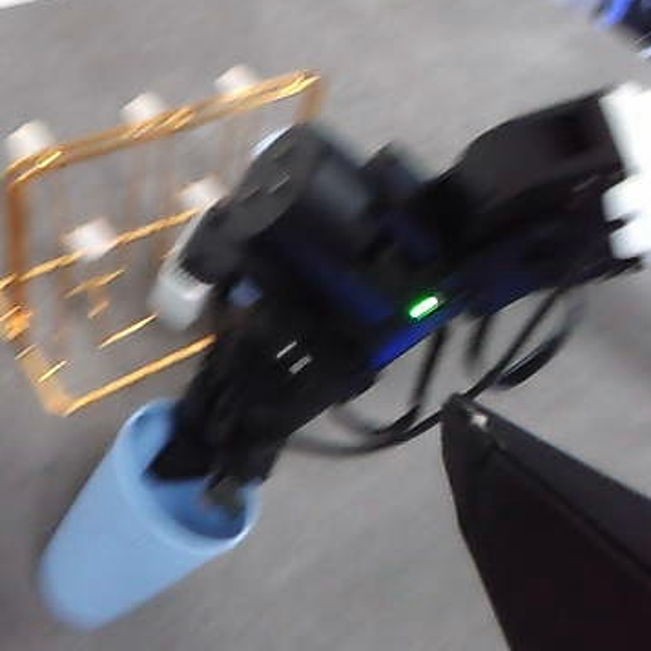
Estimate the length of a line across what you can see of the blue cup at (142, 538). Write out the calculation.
Real size ≈ 6.5 cm
Endpoints: (87, 482), (179, 576)
Size in the image = √((179 - 87)² + (576 - 482)²) = 132 px
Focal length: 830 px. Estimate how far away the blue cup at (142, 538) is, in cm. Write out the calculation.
Depth = focal length · real size / size in the image = 830 · 6.5 / 132 = 40.9 cm
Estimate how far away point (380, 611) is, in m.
0.502
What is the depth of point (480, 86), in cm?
89.6
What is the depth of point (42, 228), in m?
0.685
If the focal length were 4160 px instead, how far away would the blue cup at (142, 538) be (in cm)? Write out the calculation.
Depth = focal length · real size / size in the image = 4160 · 6.5 / 132 = 204.8 cm
